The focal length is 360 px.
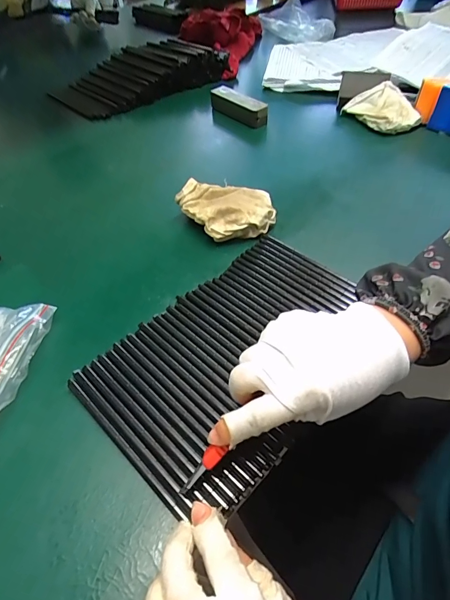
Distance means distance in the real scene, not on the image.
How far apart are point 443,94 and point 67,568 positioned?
0.715 m

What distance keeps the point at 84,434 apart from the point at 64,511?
5.4 cm

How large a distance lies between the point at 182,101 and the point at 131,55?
0.180 meters

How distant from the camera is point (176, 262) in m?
0.412

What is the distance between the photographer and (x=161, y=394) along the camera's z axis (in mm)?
305

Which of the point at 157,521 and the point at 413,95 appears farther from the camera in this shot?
the point at 413,95

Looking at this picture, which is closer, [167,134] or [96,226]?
[96,226]

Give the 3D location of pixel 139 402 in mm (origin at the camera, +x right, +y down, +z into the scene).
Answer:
(-72, 86, 302)

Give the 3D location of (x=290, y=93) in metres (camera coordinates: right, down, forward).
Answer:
(0.130, -0.412, 0.720)

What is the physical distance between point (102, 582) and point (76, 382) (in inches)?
5.88

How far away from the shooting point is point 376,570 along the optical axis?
1.145ft

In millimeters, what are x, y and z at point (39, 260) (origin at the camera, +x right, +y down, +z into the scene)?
(-225, -47, 438)

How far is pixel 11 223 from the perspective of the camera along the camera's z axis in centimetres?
48.6

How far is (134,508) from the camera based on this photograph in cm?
25.7

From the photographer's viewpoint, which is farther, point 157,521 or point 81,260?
point 81,260

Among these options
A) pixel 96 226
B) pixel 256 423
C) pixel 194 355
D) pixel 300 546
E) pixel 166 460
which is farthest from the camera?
pixel 96 226

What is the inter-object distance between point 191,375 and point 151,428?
5.4 cm

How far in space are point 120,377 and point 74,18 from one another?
111.1 cm

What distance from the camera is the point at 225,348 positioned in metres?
0.330

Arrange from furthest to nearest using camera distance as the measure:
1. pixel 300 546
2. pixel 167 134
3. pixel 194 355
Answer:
pixel 167 134, pixel 300 546, pixel 194 355

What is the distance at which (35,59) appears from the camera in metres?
1.200

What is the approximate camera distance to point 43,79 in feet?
4.051

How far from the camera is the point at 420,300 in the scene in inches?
10.13
